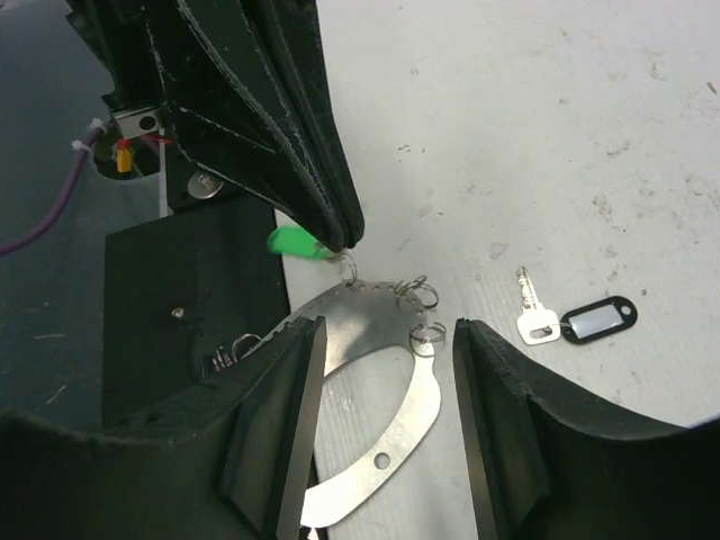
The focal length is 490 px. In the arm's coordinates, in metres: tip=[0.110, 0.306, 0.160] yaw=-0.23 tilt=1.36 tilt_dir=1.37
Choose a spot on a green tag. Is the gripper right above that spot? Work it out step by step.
Green tag: at (290, 241)
Where the gripper would land: (430, 423)
Error right in the picture: about -0.096 m
Error up in the picture: about 0.130 m
Picture right, in the arm's axes = (cos(yaw), sin(yaw)) = (cos(-0.23), sin(-0.23)) = (0.974, -0.228)
Picture up, in the arm's axes = (-sin(yaw), cos(yaw)) = (0.228, 0.974)
Move = error right * picture right + error up * picture up = -0.096 * (0.974, -0.228) + 0.130 * (0.228, 0.974) = (-0.064, 0.149) m
New position = tip + move = (0.110, 0.306) + (-0.064, 0.149) = (0.046, 0.455) m
Length of the move = sqrt((-0.064)^2 + 0.149^2) = 0.162 m
Lined up (within 0.02 m)? 0.162 >= 0.02, so no
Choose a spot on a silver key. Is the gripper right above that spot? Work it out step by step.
Silver key: at (539, 325)
Where the gripper would land: (430, 423)
Error right in the picture: about 0.070 m
Error up in the picture: about 0.056 m
Picture right, in the arm's axes = (cos(yaw), sin(yaw)) = (cos(-0.23), sin(-0.23)) = (0.974, -0.228)
Picture up, in the arm's axes = (-sin(yaw), cos(yaw)) = (0.228, 0.974)
Move = error right * picture right + error up * picture up = 0.070 * (0.974, -0.228) + 0.056 * (0.228, 0.974) = (0.081, 0.039) m
New position = tip + move = (0.110, 0.306) + (0.081, 0.039) = (0.191, 0.345) m
Length of the move = sqrt(0.081^2 + 0.039^2) = 0.090 m
Lined up (within 0.02 m)? 0.090 >= 0.02, so no
